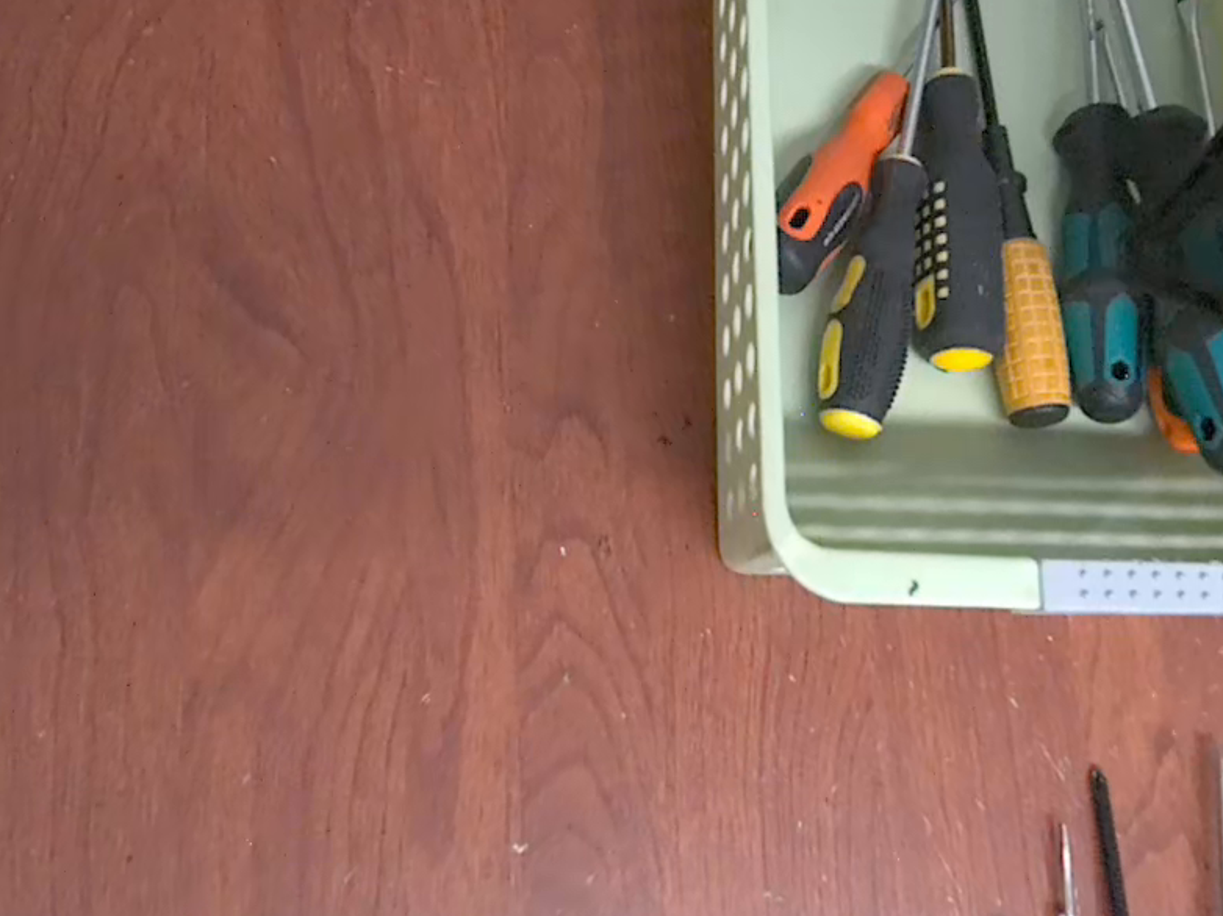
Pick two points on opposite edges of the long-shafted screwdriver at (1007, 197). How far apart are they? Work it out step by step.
Actual size ≈ 13.0 cm
Edges: (989, 53), (1038, 427)
Apparent size = √((1038 − 989)² + (427 − 53)²) = 377 px
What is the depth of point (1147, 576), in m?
0.25
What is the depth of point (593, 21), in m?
0.35
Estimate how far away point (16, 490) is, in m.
0.28
